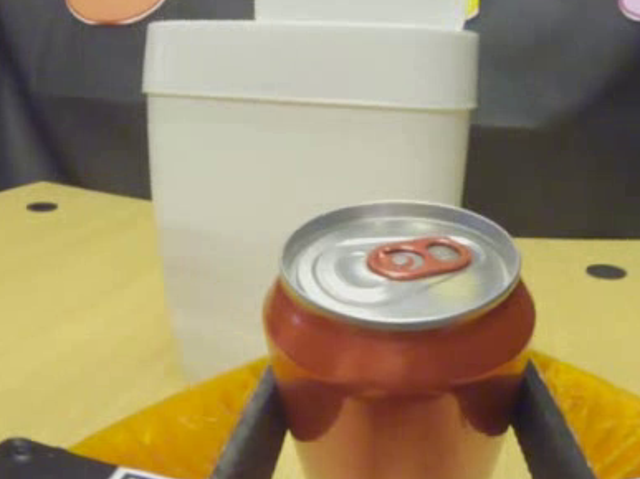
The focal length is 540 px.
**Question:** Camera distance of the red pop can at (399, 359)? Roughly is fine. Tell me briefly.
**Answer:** About 4 inches.

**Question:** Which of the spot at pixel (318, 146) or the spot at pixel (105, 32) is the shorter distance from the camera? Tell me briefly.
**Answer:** The nearer one is the spot at pixel (318, 146).

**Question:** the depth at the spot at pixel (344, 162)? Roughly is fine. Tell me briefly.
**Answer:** Roughly 11 inches.

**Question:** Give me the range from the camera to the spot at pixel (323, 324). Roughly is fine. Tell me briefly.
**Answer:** Its depth is about 4 inches.

